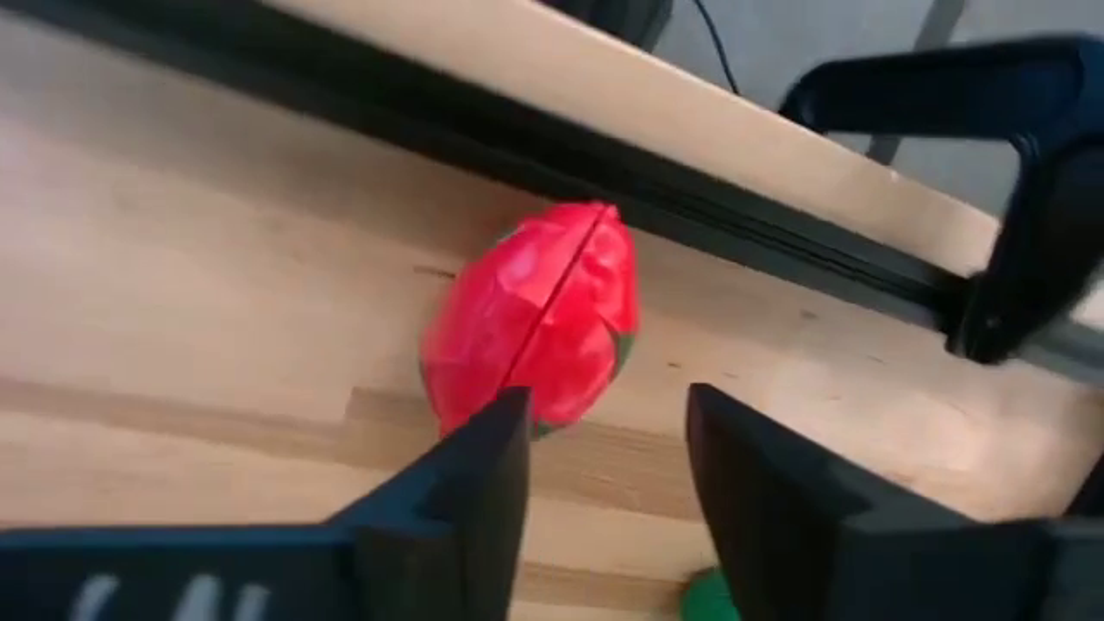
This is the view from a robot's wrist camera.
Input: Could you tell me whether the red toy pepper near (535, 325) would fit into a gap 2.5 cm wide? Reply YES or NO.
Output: NO
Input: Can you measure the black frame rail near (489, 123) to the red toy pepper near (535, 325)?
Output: 4.0 cm
